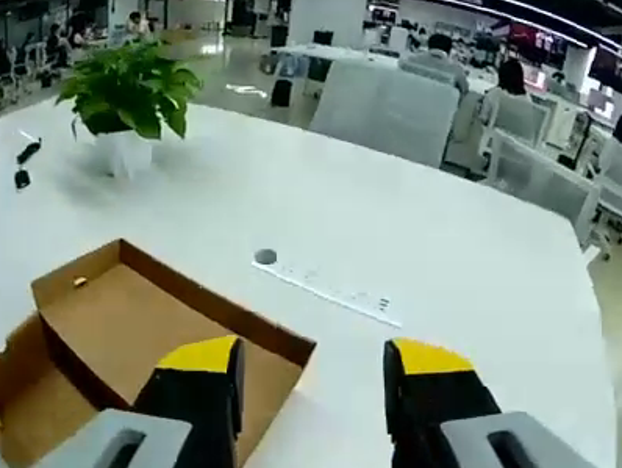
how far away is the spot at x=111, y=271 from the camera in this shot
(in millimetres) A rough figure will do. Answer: about 390 millimetres
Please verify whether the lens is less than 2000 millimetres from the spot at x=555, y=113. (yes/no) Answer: no
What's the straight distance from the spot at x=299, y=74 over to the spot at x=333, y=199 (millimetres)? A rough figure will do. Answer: about 3548 millimetres
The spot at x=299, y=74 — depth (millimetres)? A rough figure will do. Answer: about 3740 millimetres
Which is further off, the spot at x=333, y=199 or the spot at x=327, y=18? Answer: the spot at x=327, y=18
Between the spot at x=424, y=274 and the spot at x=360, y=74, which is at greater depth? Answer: the spot at x=360, y=74
